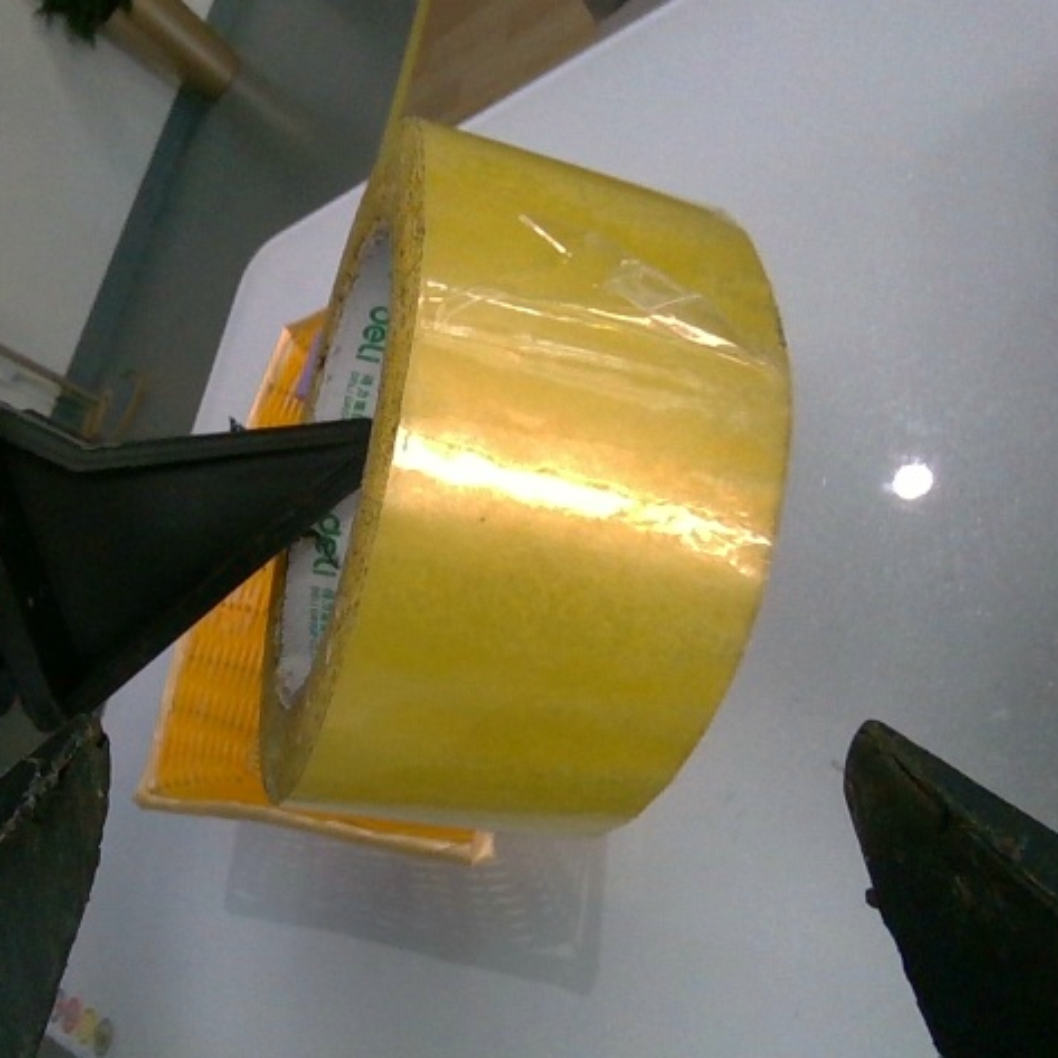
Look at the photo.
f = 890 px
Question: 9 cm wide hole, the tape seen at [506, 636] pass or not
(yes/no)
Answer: yes

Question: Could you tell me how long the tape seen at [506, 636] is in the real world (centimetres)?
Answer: 8.4 cm

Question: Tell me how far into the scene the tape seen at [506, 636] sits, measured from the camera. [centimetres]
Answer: 9.4 cm

